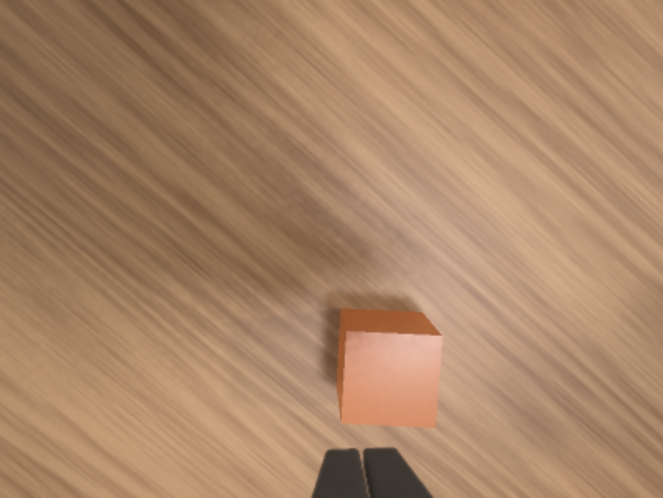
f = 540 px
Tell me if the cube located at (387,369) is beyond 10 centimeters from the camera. yes
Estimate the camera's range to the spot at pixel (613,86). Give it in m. Its depth is about 0.177 meters.
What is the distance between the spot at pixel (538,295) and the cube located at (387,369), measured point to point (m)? Roughly 0.063 meters.
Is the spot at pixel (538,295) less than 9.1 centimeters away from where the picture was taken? no
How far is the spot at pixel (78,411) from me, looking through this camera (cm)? That's 18.4 centimeters.
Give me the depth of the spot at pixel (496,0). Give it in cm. Estimated at 17.2 centimeters.
